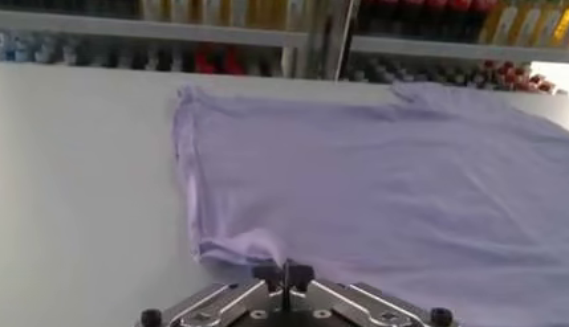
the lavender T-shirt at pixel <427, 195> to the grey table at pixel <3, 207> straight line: 0.38 m
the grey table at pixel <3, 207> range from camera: 0.33 m
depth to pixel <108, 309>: 0.27 m
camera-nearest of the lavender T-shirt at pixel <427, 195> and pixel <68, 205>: Pixel <68, 205>
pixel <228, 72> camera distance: 1.20 m
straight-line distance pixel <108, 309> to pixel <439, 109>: 0.51 m
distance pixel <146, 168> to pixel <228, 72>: 0.83 m
